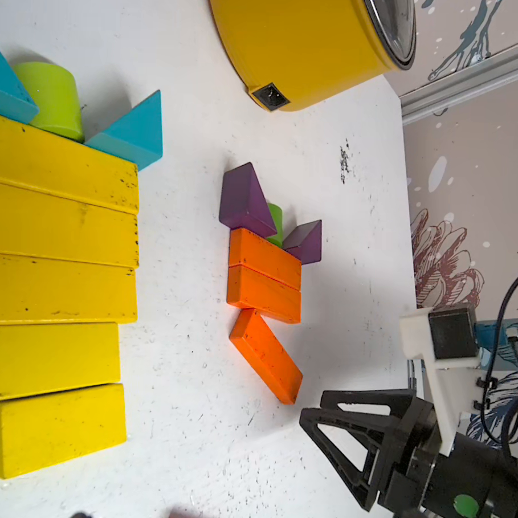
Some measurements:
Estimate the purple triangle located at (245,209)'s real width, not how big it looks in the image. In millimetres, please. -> approximately 38 millimeters
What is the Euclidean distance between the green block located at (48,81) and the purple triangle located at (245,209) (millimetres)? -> approximately 144 millimeters
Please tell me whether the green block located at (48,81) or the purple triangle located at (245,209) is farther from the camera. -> the purple triangle
